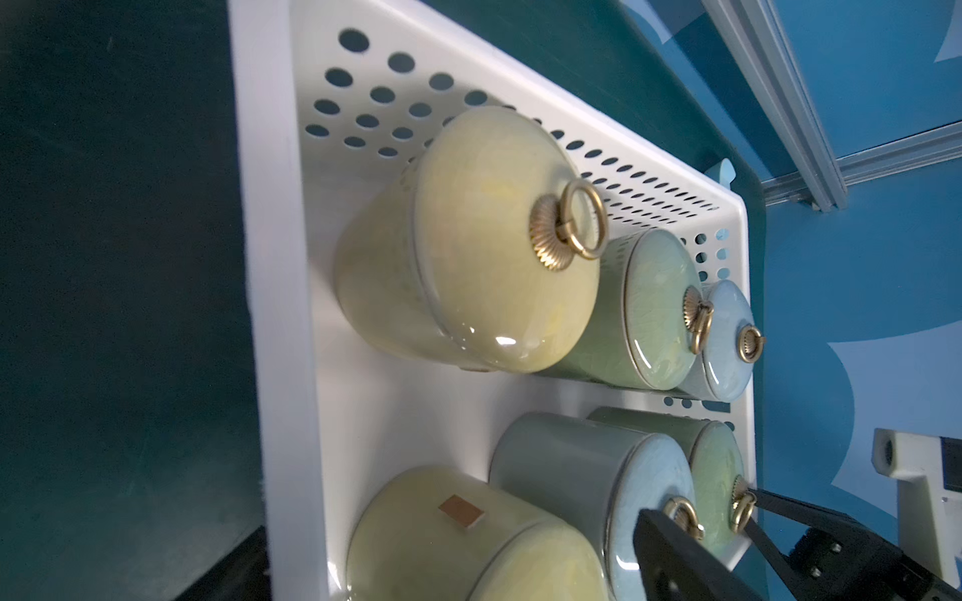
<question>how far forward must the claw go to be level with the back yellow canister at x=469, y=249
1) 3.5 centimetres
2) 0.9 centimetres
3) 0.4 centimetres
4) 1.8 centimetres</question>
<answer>1</answer>
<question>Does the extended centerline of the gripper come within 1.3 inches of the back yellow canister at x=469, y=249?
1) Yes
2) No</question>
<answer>2</answer>
